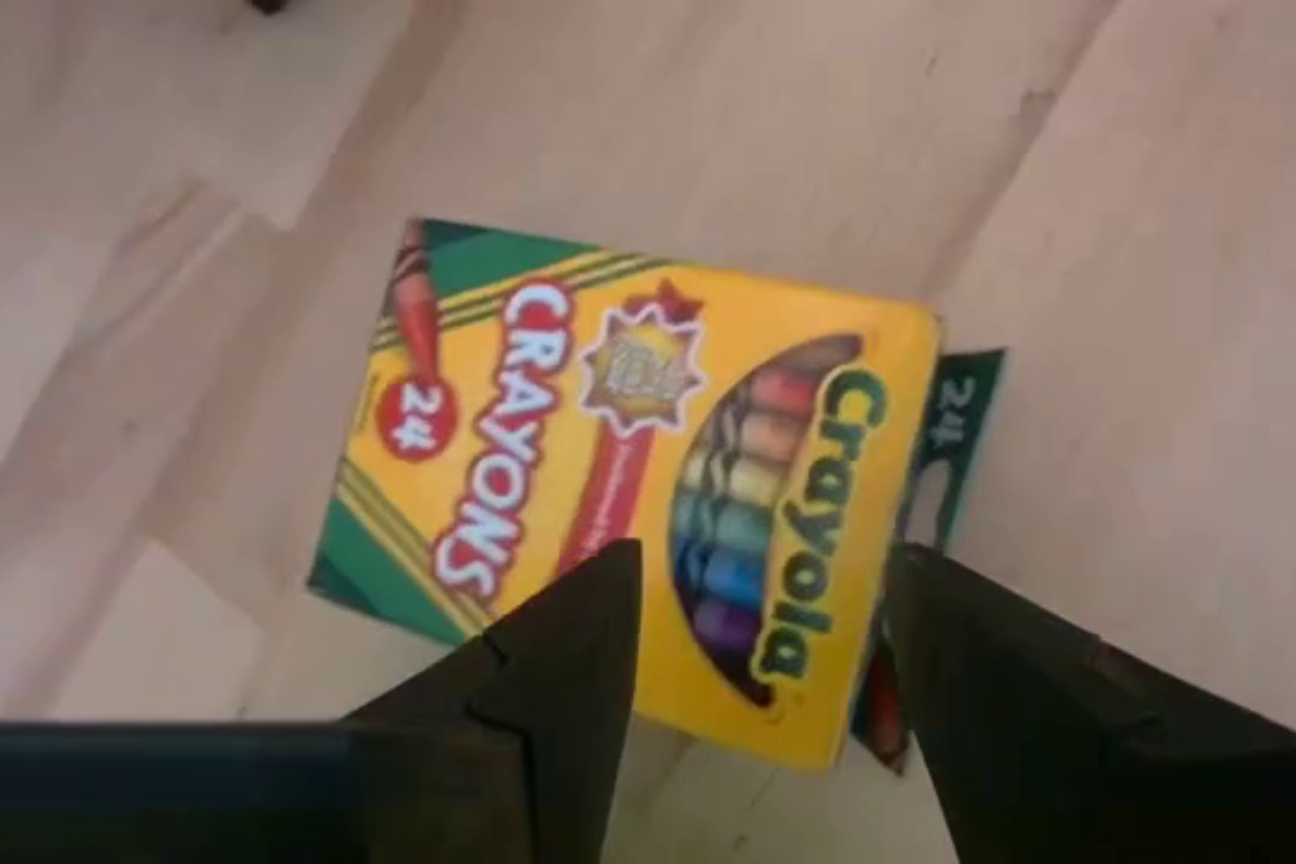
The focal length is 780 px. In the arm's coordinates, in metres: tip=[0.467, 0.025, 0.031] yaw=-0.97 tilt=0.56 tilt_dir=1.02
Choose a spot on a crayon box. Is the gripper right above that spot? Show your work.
Crayon box: at (642, 519)
Going straight down, the gripper lands at: (783, 567)
Error right in the image ≈ -0.021 m
Error up in the image ≈ 0.006 m
Image right, in the arm's axes = (cos(yaw), sin(yaw)) = (cos(-0.97), sin(-0.97)) = (0.565, -0.825)
Image up, in the arm's axes = (-sin(yaw), cos(yaw)) = (0.825, 0.565)
Move = error right × image right + error up × image up = -0.021 × (0.565, -0.825) + 0.006 × (0.825, 0.565) = (-0.007, 0.021) m
New position = tip + move = (0.467, 0.025) + (-0.007, 0.021) = (0.460, 0.046) m
Distance to move = √((-0.007)² + 0.021²) = 0.022 m
Lined up (within 0.02 m)? 0.022 ≥ 0.02, so no
